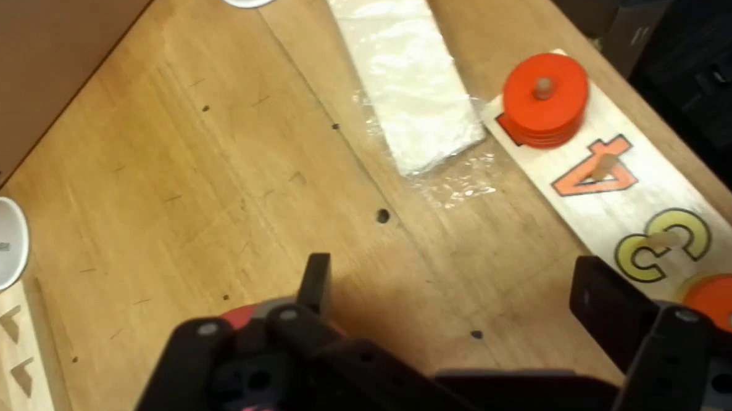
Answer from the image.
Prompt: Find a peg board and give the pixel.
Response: (619, 207)

